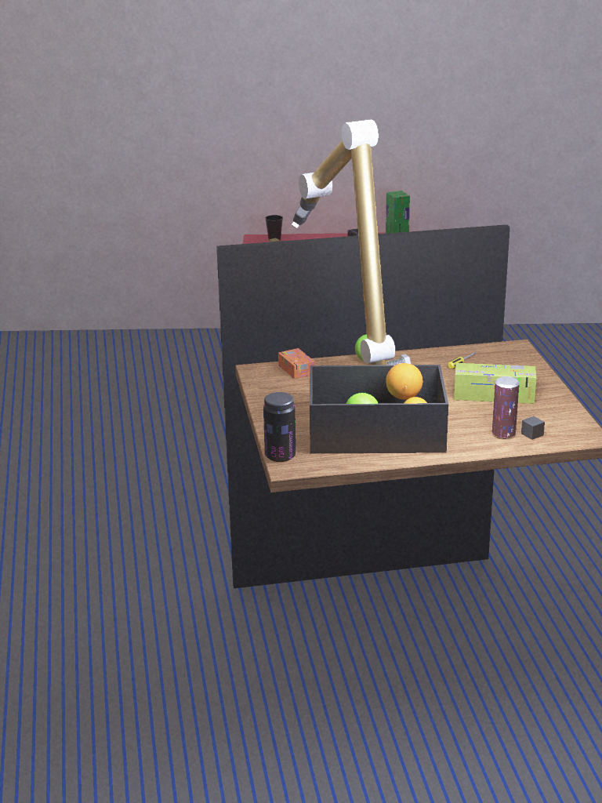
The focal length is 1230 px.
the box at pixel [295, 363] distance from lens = 305 cm
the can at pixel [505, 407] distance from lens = 273 cm
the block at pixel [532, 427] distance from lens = 275 cm
